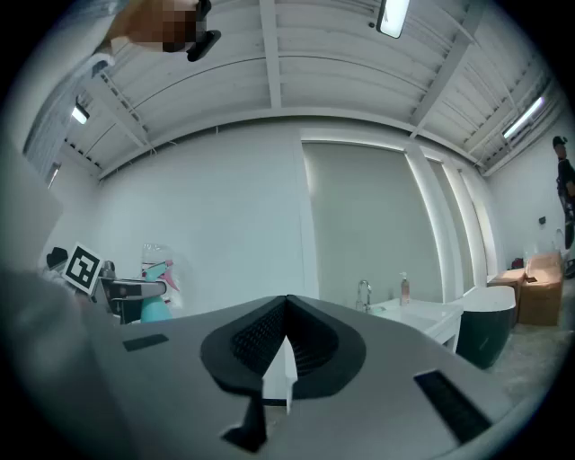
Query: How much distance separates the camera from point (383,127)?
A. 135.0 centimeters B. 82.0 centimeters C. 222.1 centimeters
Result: A
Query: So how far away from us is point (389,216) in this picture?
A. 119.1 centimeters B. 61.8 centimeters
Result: A
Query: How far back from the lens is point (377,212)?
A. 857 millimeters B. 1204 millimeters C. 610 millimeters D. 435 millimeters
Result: B
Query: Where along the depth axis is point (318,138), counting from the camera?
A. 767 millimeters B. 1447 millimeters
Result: B
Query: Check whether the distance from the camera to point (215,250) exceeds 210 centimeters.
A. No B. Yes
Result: A
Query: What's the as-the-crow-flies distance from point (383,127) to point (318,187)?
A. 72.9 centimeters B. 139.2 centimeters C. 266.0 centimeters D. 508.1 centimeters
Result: B
